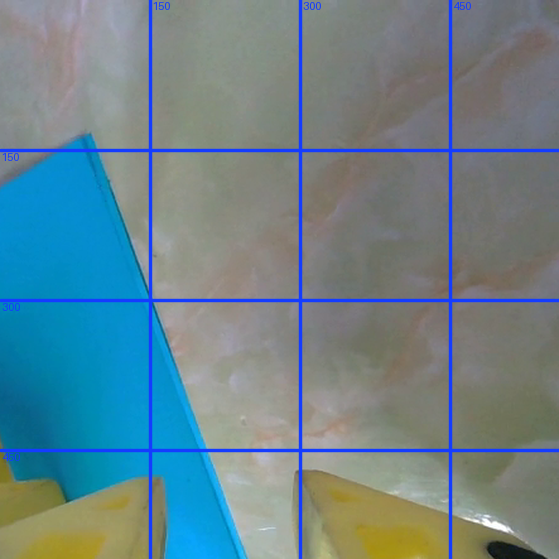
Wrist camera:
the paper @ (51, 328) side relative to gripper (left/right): Left.
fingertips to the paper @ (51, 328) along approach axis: 8.5 cm.
